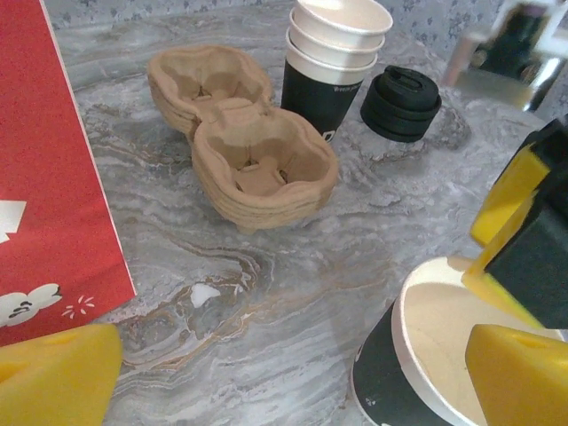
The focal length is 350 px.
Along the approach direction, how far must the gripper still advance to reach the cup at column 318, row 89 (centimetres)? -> 26.7 cm
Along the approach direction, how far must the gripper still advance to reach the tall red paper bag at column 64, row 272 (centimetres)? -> 8.3 cm
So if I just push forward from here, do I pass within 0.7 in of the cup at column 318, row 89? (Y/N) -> N
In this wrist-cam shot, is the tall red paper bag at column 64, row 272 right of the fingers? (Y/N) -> N
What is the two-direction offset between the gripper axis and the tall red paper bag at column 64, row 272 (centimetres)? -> left 12.2 cm, down 3.7 cm
